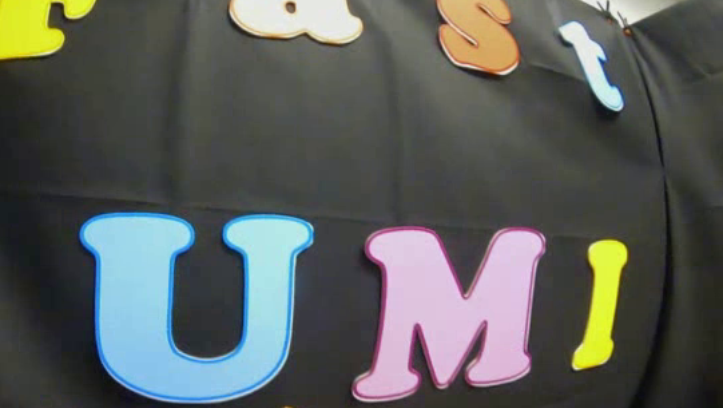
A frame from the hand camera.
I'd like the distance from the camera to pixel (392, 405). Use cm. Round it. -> 53
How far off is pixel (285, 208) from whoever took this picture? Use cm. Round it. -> 57
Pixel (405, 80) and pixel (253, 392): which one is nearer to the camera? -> pixel (253, 392)
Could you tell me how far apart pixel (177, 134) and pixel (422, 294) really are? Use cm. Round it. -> 42
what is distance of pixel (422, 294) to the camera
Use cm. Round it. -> 58
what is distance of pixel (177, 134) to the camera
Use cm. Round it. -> 55
